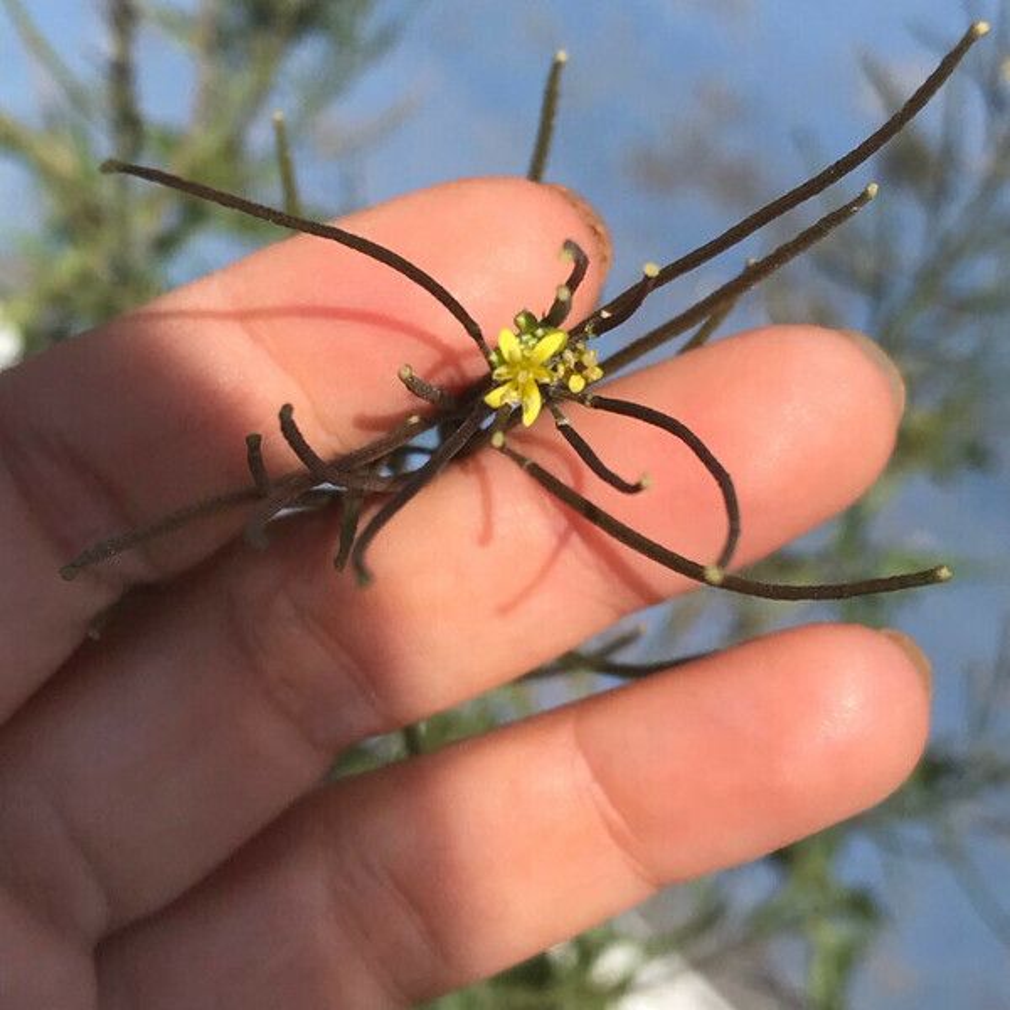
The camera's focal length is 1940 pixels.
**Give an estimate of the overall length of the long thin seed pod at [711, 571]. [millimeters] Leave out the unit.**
36

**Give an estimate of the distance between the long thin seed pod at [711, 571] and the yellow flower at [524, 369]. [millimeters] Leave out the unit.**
21

